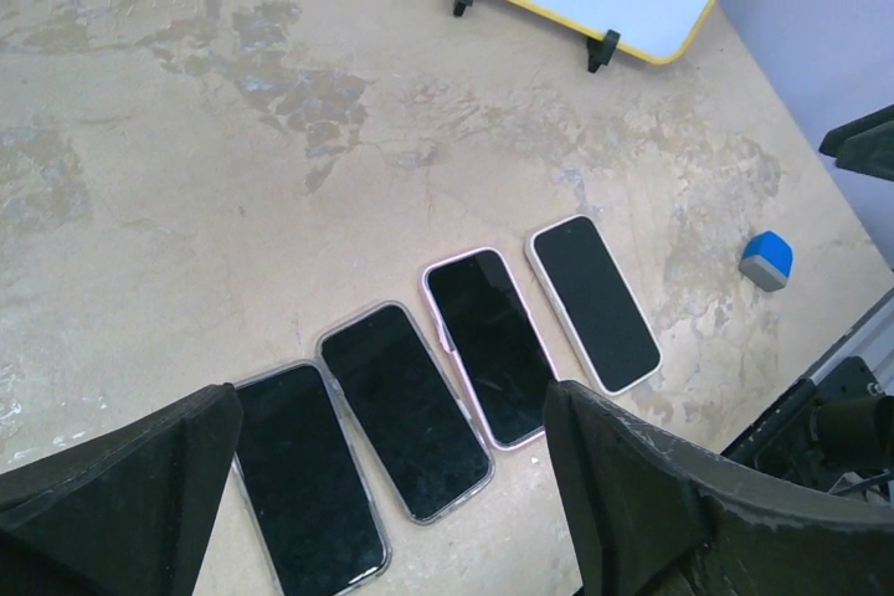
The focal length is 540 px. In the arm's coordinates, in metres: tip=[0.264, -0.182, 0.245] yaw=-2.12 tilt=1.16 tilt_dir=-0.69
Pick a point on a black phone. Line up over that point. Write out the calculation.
Black phone: pixel (306, 489)
Going straight down, the gripper lands at: (304, 438)
Error right in the picture ≈ 0.004 m
Error up in the picture ≈ -0.033 m
Picture right, in the arm's axes = (cos(yaw), sin(yaw)) = (cos(-2.12), sin(-2.12)) = (-0.522, -0.853)
Picture up, in the arm's axes = (-sin(yaw), cos(yaw)) = (0.853, -0.522)
Move = error right · picture right + error up · picture up = 0.004 · (-0.522, -0.853) + (-0.033) · (0.853, -0.522) = (-0.030, 0.014) m
New position = tip + move = (0.264, -0.182) + (-0.030, 0.014) = (0.234, -0.168) m
Length of the move = √((-0.030)² + 0.014²) = 0.033 m
Lined up before the move (within 0.02 m)? 0.033 ≥ 0.02, so no
